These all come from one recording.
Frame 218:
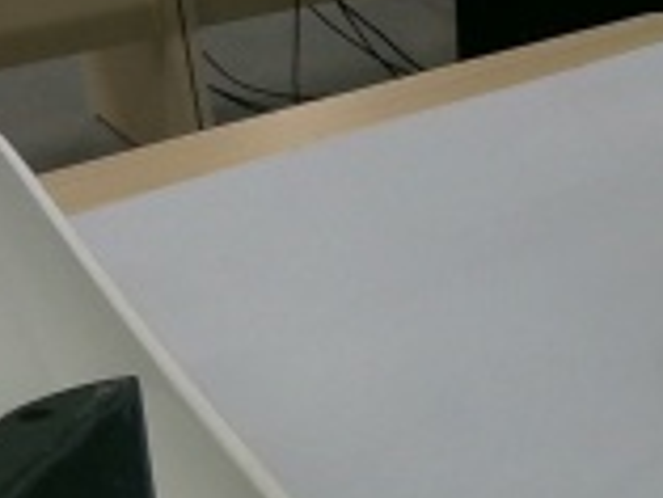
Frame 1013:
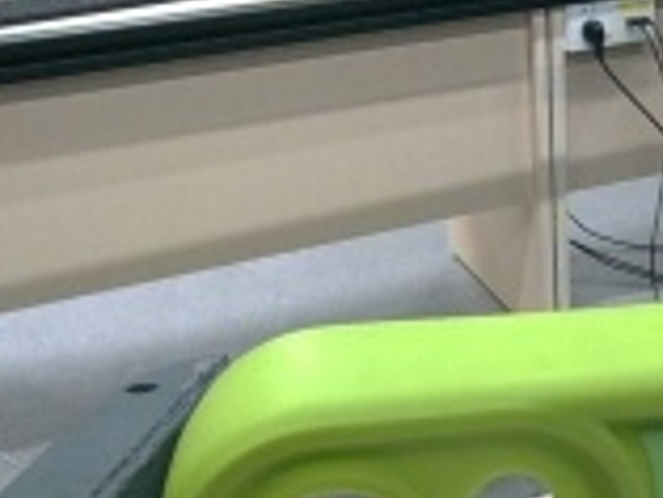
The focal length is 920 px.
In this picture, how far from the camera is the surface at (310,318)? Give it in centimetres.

~216.3 cm

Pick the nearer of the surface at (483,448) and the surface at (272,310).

the surface at (483,448)

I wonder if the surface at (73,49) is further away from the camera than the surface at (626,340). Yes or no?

yes

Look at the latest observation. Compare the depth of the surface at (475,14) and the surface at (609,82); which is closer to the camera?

the surface at (475,14)

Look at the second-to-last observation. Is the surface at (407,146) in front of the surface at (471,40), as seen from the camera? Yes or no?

yes

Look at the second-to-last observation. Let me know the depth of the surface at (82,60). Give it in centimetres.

~227.4 cm

